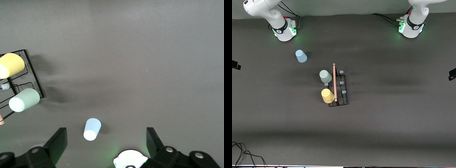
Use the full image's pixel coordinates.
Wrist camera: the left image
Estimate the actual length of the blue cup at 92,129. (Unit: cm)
11.1 cm
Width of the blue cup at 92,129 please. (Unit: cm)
6.6 cm
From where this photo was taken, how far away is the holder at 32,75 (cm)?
60.7 cm
